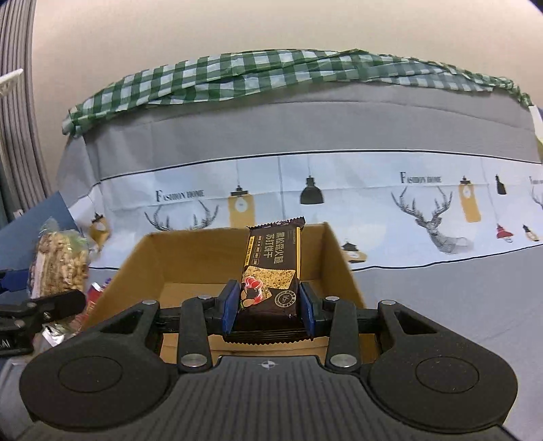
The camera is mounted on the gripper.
(1) Is the spot at pixel (93, 88) nearer to the point the photo was taken from than the spot at pixel (142, 368)? (Y/N)
Solution: N
(2) Work out whether the spot at pixel (298, 28) or the spot at pixel (453, 309) is the more distant one. Use a full sentence.
Solution: Between the spot at pixel (298, 28) and the spot at pixel (453, 309), the one lying at greater depth is the spot at pixel (298, 28).
(3) Give the depth of the spot at pixel (397, 43) relative to the camera. Use a full sentence.
Solution: Relative to the camera, the spot at pixel (397, 43) sits at a depth of 57.0 cm.
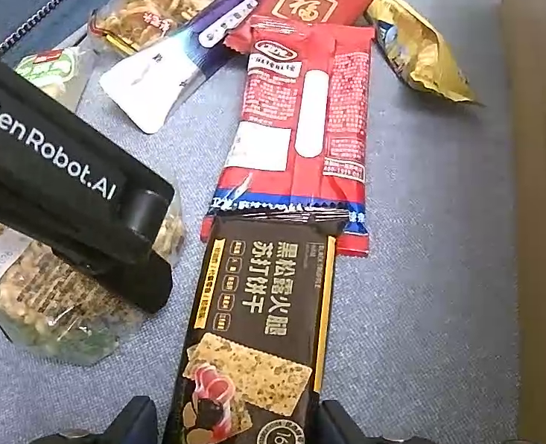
(4) Is the spot at pixel (101, 427) nearer to the point the photo was taken from than the spot at pixel (541, 401)? (Y/N)
Solution: N
(5) Work out whether the spot at pixel (13, 321) or the spot at pixel (237, 31) is the more distant one. Use a full sentence.
Solution: Between the spot at pixel (13, 321) and the spot at pixel (237, 31), the one lying at greater depth is the spot at pixel (237, 31).
(6) Give the depth of the spot at pixel (243, 366) relative to the camera. Use a full sentence.
Solution: Relative to the camera, the spot at pixel (243, 366) sits at a depth of 16.4 cm.
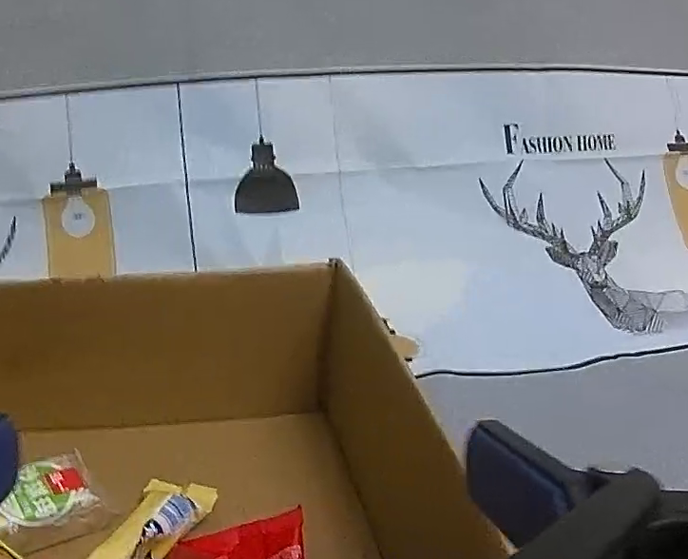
(7) Is the spot at pixel (437, 101) nearer to the point the photo was taken from than the spot at pixel (64, 367)? (Y/N)
Solution: N
(8) Work out whether the spot at pixel (641, 510) or the spot at pixel (427, 300) is the more distant one. Use a full sentence.
Solution: Between the spot at pixel (641, 510) and the spot at pixel (427, 300), the one lying at greater depth is the spot at pixel (427, 300).
(9) Give the depth of the spot at pixel (506, 151) relative to the camera. Use a full sentence.
Solution: Relative to the camera, the spot at pixel (506, 151) sits at a depth of 66.0 cm.
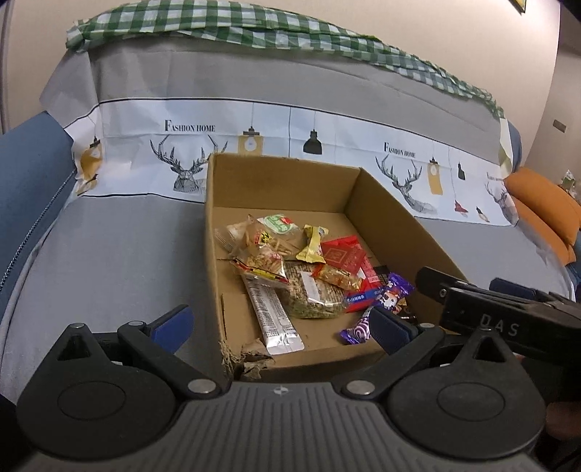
(10) Is the spot at pixel (486, 226) nearer to the point the photo was taken from than the spot at pixel (369, 292)? (Y/N)
Solution: N
(11) Work out whether the spot at pixel (143, 51) or the spot at pixel (416, 158) is the more distant one. Use a full sentence.
Solution: Between the spot at pixel (143, 51) and the spot at pixel (416, 158), the one lying at greater depth is the spot at pixel (416, 158).
(12) Give the depth of the spot at pixel (504, 214) relative to the camera. Use a full sentence.
Solution: Relative to the camera, the spot at pixel (504, 214) sits at a depth of 86.9 cm.
